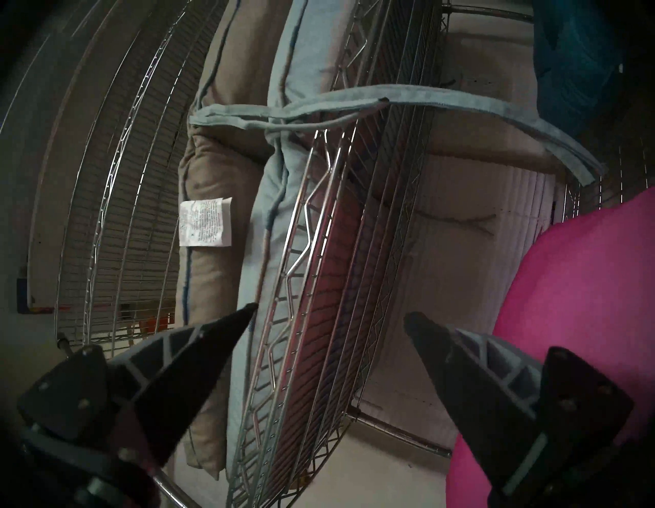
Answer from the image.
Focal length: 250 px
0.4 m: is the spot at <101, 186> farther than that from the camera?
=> Yes
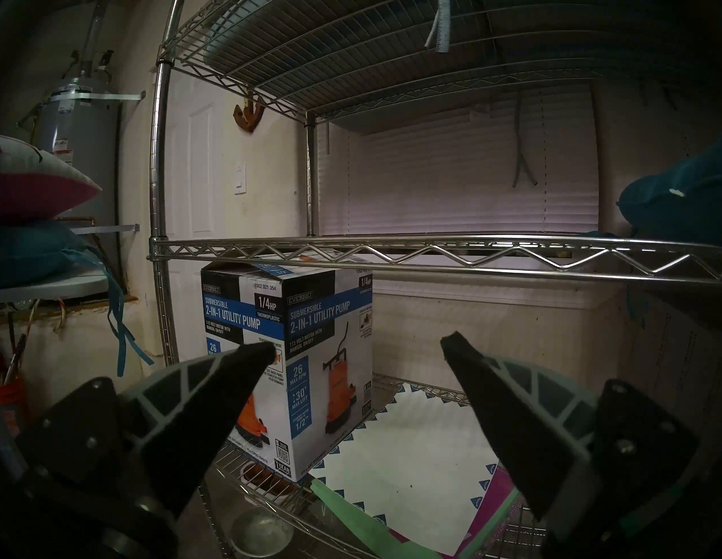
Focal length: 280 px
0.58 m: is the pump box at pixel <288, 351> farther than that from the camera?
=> No
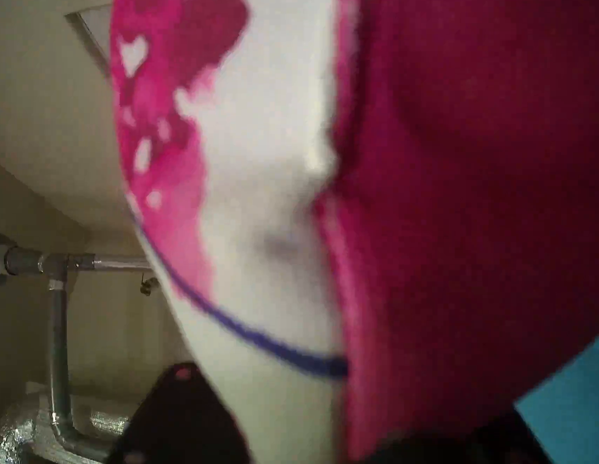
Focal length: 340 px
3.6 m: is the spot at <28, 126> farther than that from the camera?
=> No
